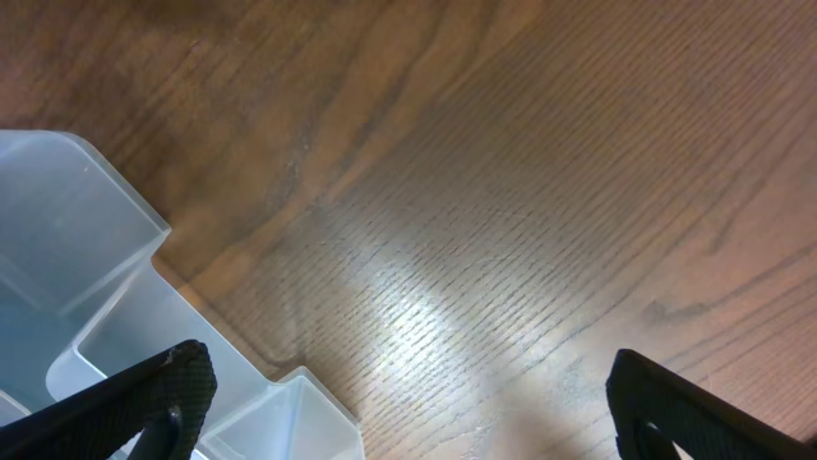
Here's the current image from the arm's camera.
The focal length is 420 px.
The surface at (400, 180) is 0.0 cm above the tabletop.
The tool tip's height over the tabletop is 12.7 cm.
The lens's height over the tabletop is 20.6 cm.
